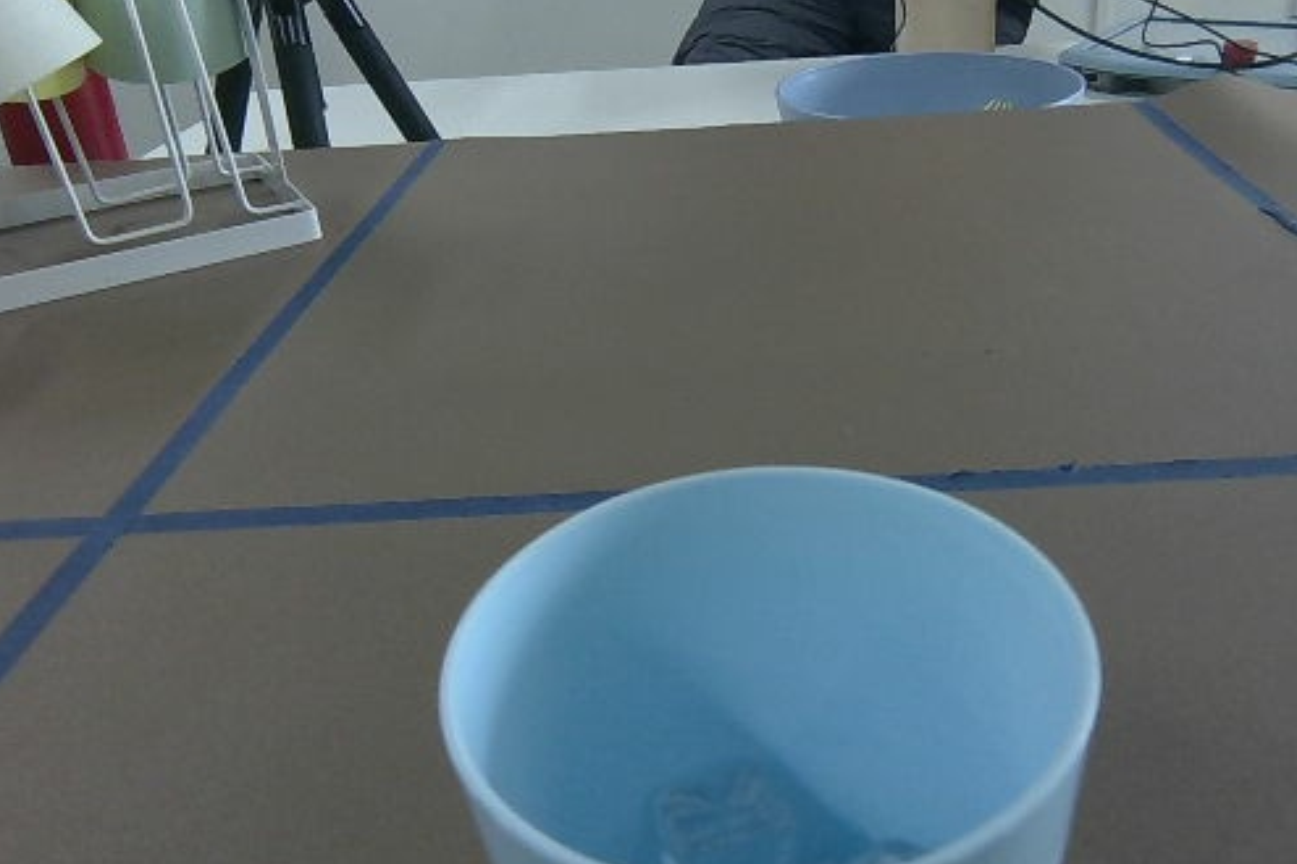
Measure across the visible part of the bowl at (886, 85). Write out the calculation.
Physical size ≈ 19.5 cm
Opposite edges: (777, 90), (1079, 75)
Apparent size = √((1079 − 777)² + (90 − 75)²) = 302 px
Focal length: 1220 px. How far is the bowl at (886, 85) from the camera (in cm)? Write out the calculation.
Distance = focal length × physical size ÷ apparent size = 1220 × 19.5 ÷ 302 = 78.8 cm
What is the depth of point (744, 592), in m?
0.182
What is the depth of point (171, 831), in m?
0.238
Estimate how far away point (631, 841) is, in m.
0.183
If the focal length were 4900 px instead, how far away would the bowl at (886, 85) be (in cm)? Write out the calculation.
Distance = focal length × physical size ÷ apparent size = 4900 × 19.5 ÷ 302 = 316.4 cm
